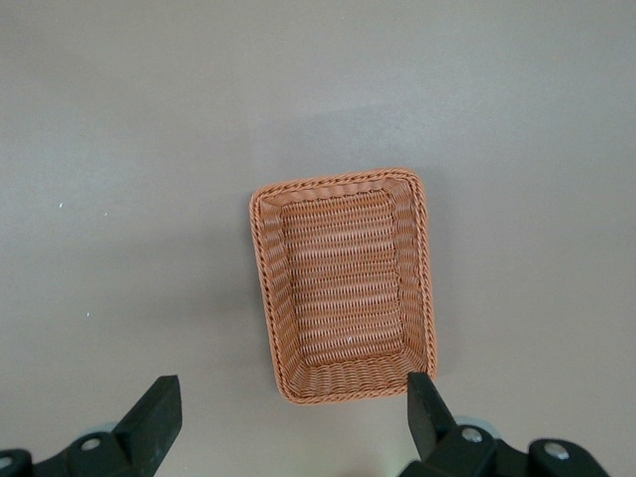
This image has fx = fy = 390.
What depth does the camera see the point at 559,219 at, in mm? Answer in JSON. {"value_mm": 586}
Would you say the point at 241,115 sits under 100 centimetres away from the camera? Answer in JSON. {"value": true}
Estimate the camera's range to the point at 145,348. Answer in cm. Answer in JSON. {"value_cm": 64.0}
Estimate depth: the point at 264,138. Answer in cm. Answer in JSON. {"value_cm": 57.6}
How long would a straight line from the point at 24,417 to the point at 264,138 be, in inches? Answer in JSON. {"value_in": 25.2}
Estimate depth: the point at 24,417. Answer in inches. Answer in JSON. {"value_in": 26.2}
